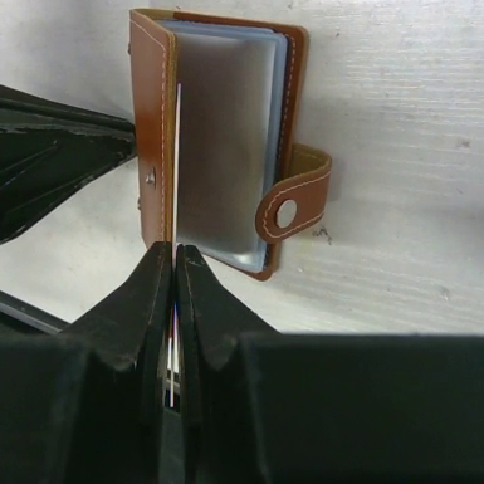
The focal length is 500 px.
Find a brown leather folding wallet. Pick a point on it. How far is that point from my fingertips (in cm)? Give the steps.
Where the fingertips would meet: pixel (173, 251), depth ≈ 14.9 cm
Brown leather folding wallet: pixel (229, 187), depth ≈ 18.7 cm
Forward = object depth − fingertip depth = 18.7 − 14.9 = 3.8 cm
Right of the fingertips ≈ 2.0 cm
Down from the fingertips ≈ -1.9 cm
Total distance = √(forward² + right² + down²) = √(3.8² + 2.0² + (-1.9)²) = 4.7 cm
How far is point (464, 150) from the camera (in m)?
0.150
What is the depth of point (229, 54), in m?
0.167
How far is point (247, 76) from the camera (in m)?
0.166
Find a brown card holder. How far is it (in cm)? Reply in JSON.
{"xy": [309, 175], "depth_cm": 16.0}
